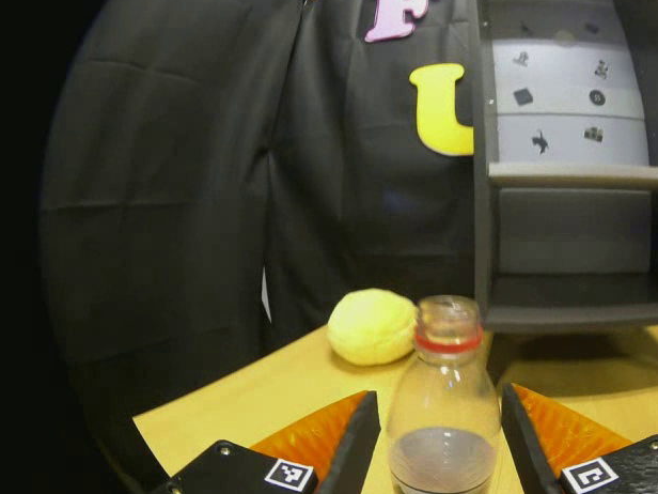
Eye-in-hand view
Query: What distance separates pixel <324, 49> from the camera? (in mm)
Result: 1110 mm
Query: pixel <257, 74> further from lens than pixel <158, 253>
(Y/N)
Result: Y
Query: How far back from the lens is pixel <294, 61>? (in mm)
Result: 1185 mm
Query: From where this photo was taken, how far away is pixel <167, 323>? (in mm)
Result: 930 mm
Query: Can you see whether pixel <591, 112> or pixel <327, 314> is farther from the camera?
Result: pixel <327, 314>
